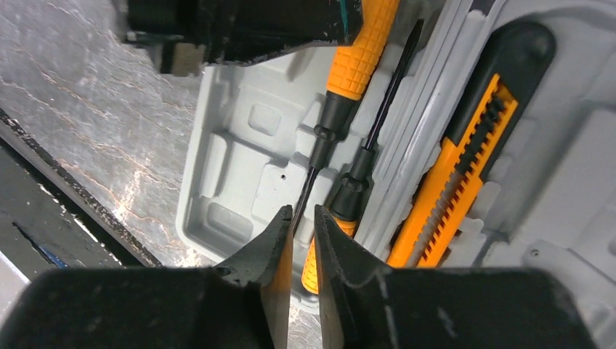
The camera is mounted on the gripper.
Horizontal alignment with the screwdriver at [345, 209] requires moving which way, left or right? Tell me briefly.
From what I can see, right.
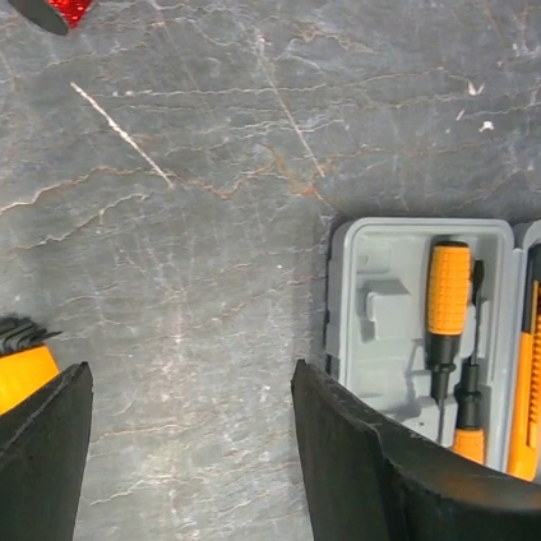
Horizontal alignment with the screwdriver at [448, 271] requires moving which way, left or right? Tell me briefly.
From what I can see, right.
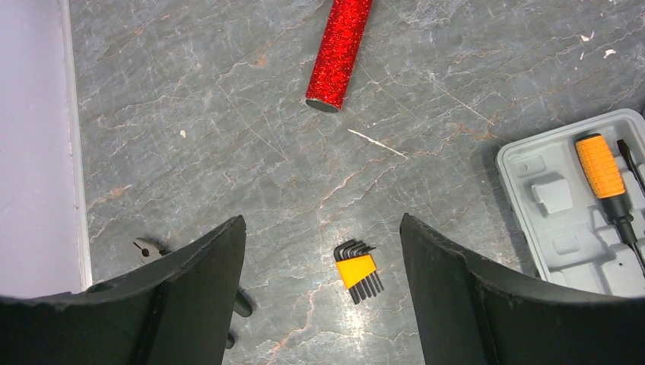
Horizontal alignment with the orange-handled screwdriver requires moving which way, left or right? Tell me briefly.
From what I can see, right.
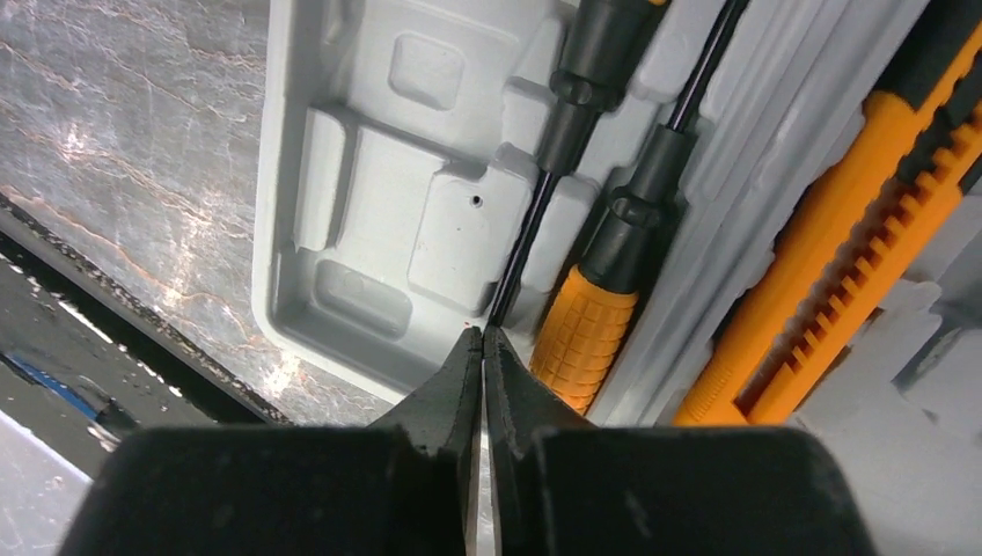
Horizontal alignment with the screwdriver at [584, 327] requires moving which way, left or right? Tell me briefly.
From what I can see, right.
